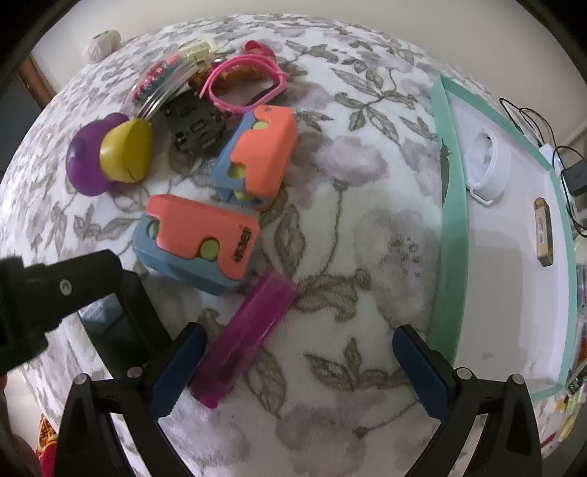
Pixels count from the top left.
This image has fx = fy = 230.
Operator: What's the distance from my viewpoint to the translucent magenta case located at 244,339?
Robot: It's about 0.101 metres away.
Operator: How much distance separates the camera from the mint-rimmed white tray located at 449,206?
Robot: 0.120 metres, roughly.
Operator: Point 310,271 is how far from the camera?
Robot: 0.120 metres, roughly.
Operator: What's the depth of point 158,181 in this frame?
Robot: It's about 0.129 metres away.
Operator: distance from camera to point 418,386?
Robot: About 0.076 metres.
